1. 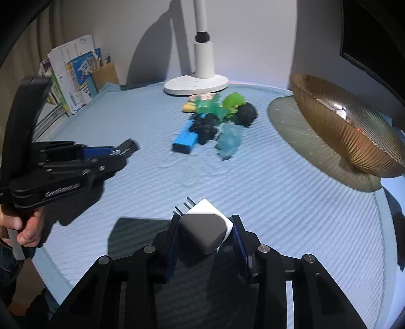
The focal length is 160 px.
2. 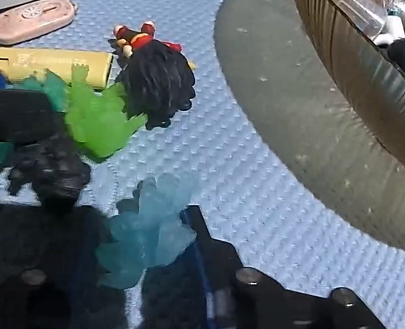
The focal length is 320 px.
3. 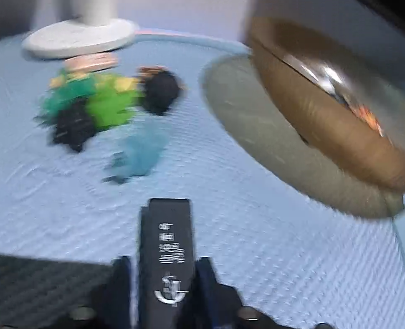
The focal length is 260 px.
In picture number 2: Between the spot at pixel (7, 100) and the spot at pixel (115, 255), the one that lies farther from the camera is the spot at pixel (115, 255).
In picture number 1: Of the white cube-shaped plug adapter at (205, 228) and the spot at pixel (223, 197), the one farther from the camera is the spot at pixel (223, 197).
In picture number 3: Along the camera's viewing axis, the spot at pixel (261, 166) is 19 centimetres out.
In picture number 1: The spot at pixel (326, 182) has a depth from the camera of 14 centimetres.
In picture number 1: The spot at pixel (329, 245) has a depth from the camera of 10 centimetres.
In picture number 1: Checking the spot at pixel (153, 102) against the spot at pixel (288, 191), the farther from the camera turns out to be the spot at pixel (153, 102).
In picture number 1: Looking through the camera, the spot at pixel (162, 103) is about 29 centimetres away.
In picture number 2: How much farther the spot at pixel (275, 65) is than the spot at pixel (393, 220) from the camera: 4 centimetres.
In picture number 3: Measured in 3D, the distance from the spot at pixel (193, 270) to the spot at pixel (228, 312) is 4 centimetres.
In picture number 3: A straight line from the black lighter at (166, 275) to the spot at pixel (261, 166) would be 11 centimetres long.
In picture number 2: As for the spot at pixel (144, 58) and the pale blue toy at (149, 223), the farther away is the spot at pixel (144, 58).
